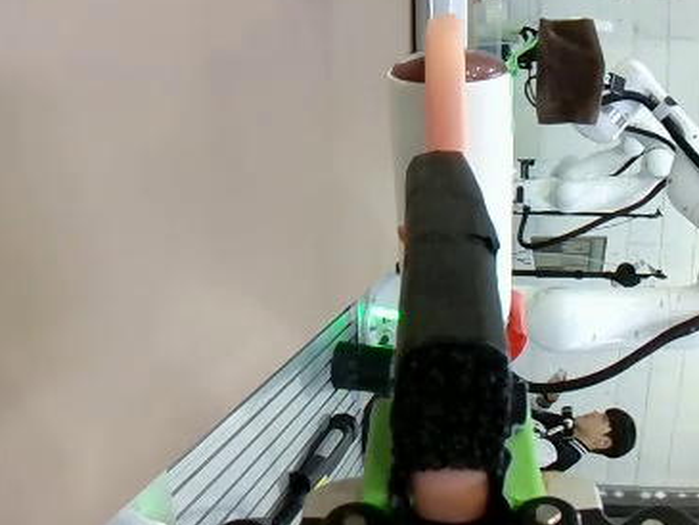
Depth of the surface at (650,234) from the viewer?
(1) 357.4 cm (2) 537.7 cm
1
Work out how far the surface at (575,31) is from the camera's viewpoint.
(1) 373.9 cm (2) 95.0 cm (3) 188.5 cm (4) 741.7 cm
2
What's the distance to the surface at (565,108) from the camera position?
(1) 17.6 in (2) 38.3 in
2
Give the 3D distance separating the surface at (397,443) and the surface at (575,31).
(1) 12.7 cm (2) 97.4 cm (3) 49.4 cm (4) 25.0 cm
2
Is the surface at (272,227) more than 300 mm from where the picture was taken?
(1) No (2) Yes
2
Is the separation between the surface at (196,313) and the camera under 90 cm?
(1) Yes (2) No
1
